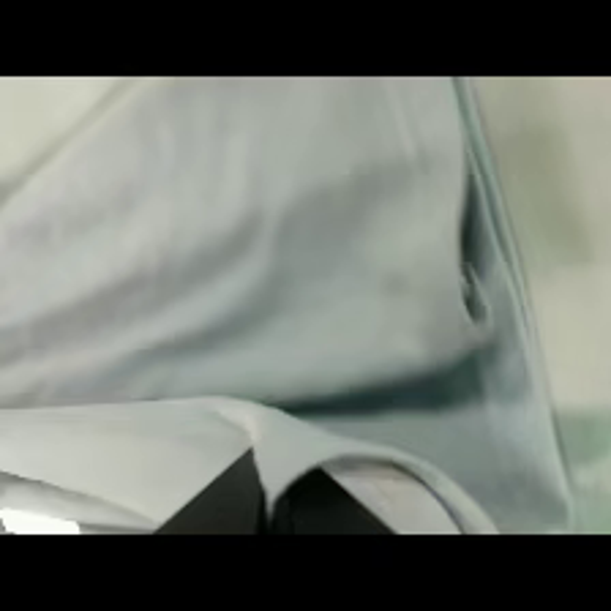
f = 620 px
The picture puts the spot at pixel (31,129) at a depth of 348 mm.
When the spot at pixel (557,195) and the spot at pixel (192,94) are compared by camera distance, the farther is the spot at pixel (192,94).
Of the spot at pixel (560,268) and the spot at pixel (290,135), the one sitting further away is the spot at pixel (290,135).
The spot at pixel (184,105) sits 273 mm from the camera.
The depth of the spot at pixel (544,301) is 200 mm.
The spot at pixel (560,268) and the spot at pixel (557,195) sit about 22 mm from each other.
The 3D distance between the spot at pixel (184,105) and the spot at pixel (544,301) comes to 170 mm.
